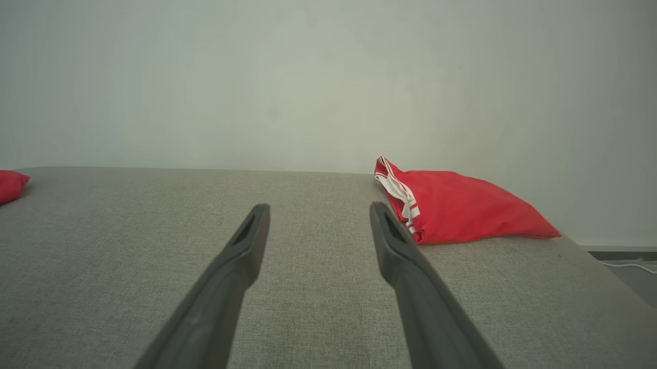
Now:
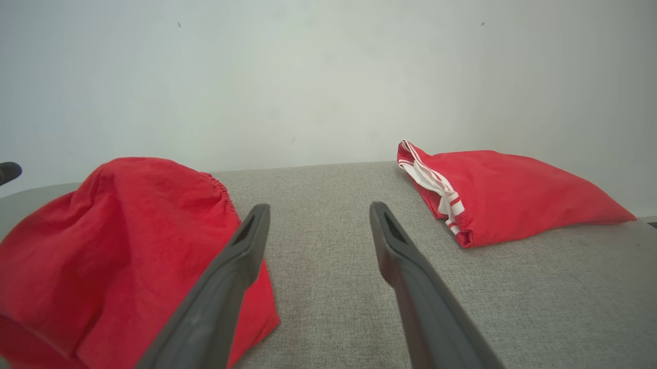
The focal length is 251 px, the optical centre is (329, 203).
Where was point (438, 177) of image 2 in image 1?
[404, 188]
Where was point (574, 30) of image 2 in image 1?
[534, 77]
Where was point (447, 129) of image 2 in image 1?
[423, 151]
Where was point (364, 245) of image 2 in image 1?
[338, 236]
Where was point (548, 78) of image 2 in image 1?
[511, 116]
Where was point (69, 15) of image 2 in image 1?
[89, 11]
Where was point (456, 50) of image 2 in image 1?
[434, 85]
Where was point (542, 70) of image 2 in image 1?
[506, 109]
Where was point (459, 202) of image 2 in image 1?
[416, 207]
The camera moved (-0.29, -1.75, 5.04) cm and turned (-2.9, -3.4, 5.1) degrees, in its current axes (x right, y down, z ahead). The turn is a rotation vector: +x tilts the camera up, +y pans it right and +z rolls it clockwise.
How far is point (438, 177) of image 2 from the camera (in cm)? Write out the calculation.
In image 1: (404, 188)
Lens distortion: small
With the camera's turn undone = (404, 188) rotated by (2.9, 3.4, -5.1) degrees = (419, 167)
Disparity in x = 419 - 438 = -19 px
Pixels from centre = 419 - 329 = 90 px
Depth = (focal length · move right - pixels from centre · move ahead) / disparity = (251 · (-0.29) - 90 · 5.04) / (-19) = (-72.79 - 453.6) / (-19) = -526.39 / (-19) = 27.7 cm
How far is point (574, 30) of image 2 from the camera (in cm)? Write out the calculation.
In image 1: (534, 77)
Lens distortion: too large to triangulate
Depth ≈ 42.1 cm
